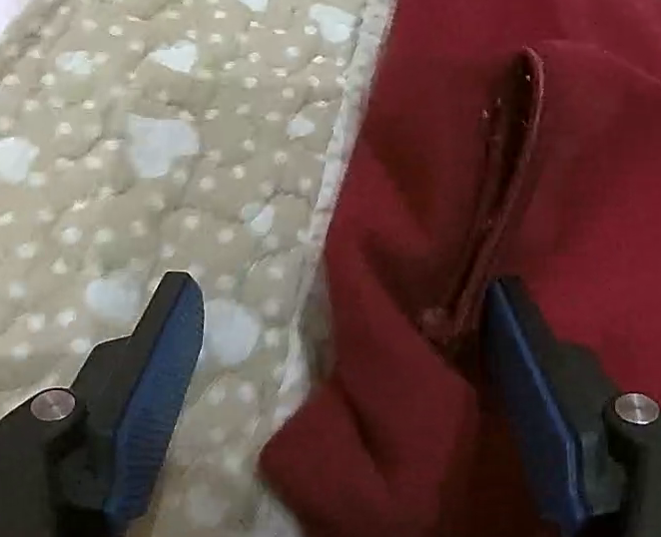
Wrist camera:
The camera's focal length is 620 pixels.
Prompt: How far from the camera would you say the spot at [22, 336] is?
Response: Roughly 116 millimetres from the viewpoint.

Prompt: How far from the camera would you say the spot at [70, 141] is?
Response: Roughly 131 millimetres from the viewpoint.

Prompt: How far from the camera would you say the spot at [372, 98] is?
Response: Roughly 140 millimetres from the viewpoint.

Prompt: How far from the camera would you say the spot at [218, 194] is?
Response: Roughly 144 millimetres from the viewpoint.

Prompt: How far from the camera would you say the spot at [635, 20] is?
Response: Roughly 189 millimetres from the viewpoint.

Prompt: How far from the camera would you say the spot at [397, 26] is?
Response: Roughly 140 millimetres from the viewpoint.

